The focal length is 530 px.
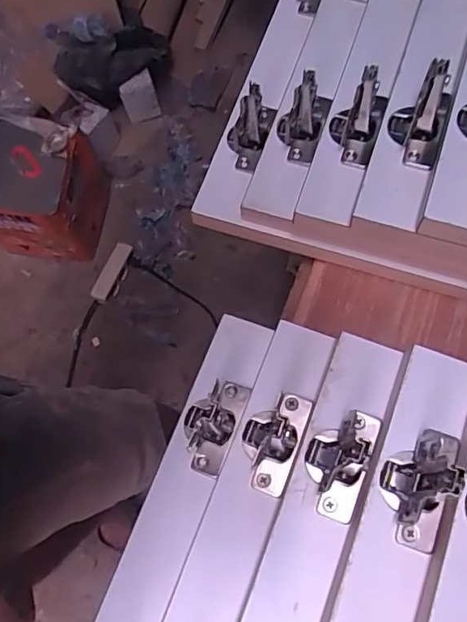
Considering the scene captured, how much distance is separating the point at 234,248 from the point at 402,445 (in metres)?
1.09

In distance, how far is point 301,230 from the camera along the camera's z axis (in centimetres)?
40.6

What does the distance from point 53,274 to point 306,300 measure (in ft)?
3.46

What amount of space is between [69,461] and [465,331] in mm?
385

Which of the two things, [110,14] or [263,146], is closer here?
[263,146]

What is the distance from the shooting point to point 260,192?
41.1 cm

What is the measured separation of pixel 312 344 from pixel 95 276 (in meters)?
1.05

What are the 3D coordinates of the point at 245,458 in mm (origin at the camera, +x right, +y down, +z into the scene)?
(8, 93, 330)

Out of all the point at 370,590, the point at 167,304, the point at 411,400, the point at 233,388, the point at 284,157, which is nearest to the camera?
the point at 370,590

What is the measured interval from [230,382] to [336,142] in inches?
7.72

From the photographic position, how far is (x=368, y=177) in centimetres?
37.4

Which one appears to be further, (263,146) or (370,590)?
(263,146)

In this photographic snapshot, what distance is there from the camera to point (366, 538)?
279 millimetres

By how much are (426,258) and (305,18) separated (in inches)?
10.71

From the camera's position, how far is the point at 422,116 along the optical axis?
372 mm

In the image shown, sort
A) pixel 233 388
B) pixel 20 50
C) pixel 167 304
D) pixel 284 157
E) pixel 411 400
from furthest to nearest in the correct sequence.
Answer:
pixel 20 50
pixel 167 304
pixel 284 157
pixel 233 388
pixel 411 400

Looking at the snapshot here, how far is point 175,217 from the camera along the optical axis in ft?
4.49

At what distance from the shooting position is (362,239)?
0.38m

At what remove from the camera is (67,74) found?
1380 mm

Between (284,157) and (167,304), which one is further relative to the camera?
(167,304)

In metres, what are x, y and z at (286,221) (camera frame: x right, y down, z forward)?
(0.040, -0.068, 0.405)

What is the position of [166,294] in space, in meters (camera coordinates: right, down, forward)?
(-0.164, -0.039, 1.308)

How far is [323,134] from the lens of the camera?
1.338 feet
